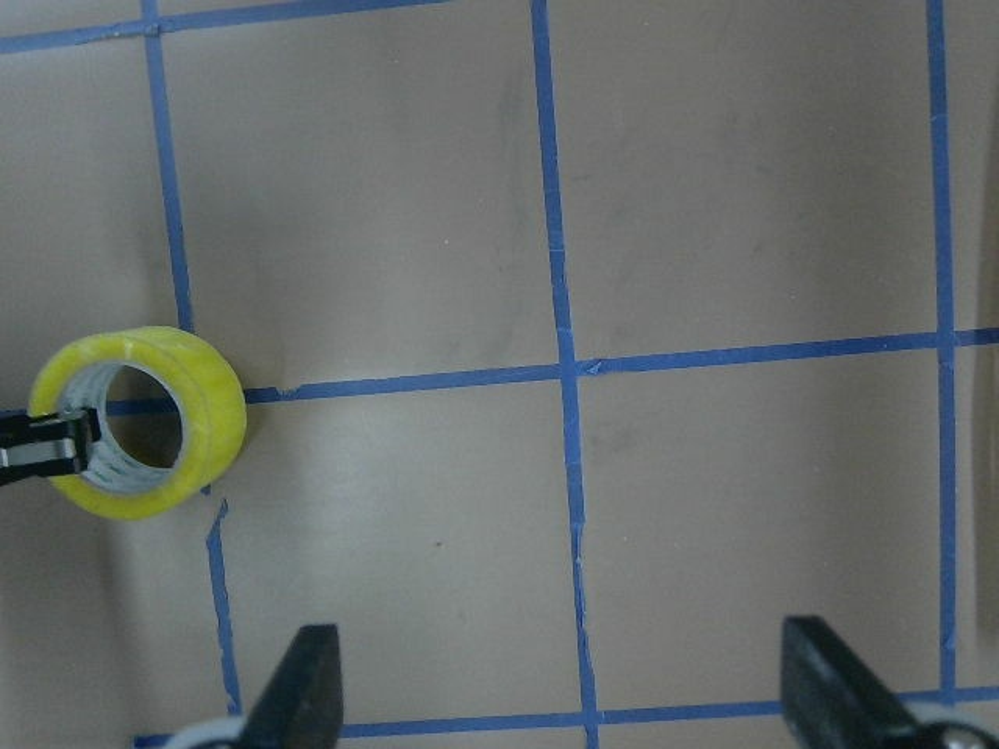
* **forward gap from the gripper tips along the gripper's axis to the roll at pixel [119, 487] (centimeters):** 27
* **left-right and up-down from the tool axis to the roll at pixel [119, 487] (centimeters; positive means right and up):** [-24, -4]
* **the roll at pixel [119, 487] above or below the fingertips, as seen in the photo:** above
